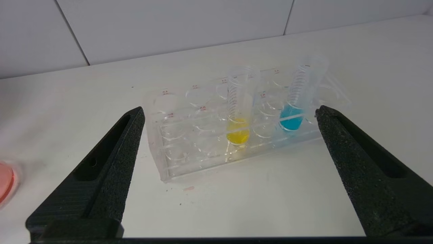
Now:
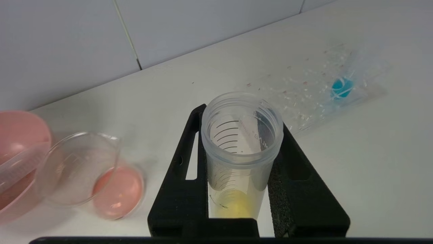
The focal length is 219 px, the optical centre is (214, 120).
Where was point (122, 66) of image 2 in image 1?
[64, 57]
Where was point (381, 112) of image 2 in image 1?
hidden
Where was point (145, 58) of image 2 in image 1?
[92, 52]
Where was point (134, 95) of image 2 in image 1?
[66, 88]
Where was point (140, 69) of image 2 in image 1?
[88, 64]
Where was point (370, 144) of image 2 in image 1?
[317, 196]
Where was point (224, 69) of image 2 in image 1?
[174, 78]
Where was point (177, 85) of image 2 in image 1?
[116, 87]
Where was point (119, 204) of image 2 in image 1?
out of view
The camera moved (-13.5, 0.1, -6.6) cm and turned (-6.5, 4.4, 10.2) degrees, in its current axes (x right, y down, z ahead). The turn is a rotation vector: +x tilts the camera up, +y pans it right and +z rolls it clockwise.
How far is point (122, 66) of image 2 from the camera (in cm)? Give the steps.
Same point in image 1: (64, 57)
Lens distortion: small
Without the rotation = (64, 57) rotated by (6.5, -4.4, -10.2) degrees = (20, 57)
Shift in x = 20 − 122 = -102 px
Pixels from centre = 20 − 214 = -194 px
Depth = (focal length × move right − pixels from centre × move ahead) / shift = (219 × (-13.5) − (-194) × (-6.6)) / (-102) = (-2956.5 − 1280.4) / (-102) = -4236.9 / (-102) = 41.5 cm
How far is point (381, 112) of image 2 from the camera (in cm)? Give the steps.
Same point in image 1: hidden, so can't triangulate
Estimated depth ≈ 38.1 cm
